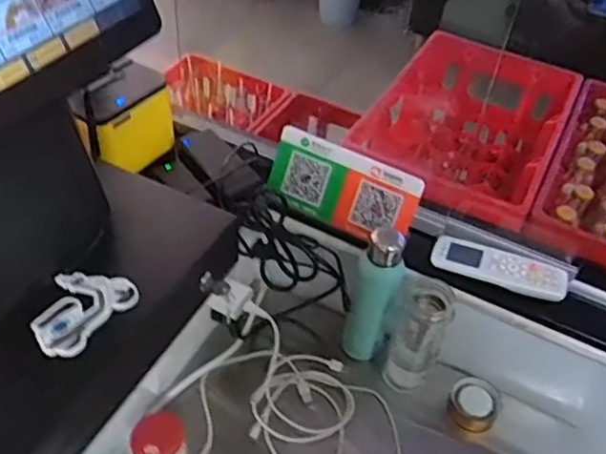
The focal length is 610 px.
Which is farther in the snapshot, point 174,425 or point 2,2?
point 174,425

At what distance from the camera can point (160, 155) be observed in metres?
0.84

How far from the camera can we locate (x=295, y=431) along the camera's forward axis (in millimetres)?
773

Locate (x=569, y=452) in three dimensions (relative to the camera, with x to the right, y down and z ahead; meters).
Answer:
(0.375, 0.318, 0.857)

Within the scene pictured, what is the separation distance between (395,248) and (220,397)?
0.38m

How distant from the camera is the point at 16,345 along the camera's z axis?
54.2 centimetres

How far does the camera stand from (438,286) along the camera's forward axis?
76.3 cm

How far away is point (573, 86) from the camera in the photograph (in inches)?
41.75

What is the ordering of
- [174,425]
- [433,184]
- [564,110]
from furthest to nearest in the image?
1. [564,110]
2. [433,184]
3. [174,425]

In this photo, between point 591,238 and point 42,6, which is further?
point 591,238

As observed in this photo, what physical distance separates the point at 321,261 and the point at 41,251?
0.35m

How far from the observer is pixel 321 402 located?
809 mm

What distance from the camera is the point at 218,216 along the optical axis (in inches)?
26.61

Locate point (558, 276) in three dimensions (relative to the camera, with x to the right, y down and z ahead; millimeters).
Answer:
(315, 61, 750)

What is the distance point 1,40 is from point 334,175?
43.5cm

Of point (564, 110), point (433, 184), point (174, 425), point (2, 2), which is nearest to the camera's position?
point (2, 2)

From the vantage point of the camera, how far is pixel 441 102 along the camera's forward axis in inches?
47.47

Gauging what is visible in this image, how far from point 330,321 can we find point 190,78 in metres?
0.73

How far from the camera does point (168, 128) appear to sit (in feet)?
2.77

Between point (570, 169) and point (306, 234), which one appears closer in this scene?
point (306, 234)

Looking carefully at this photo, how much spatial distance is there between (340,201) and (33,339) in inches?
16.02

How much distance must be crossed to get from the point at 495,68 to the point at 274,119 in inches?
19.06

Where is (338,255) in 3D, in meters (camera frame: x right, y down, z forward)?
(0.046, 0.036, 0.792)
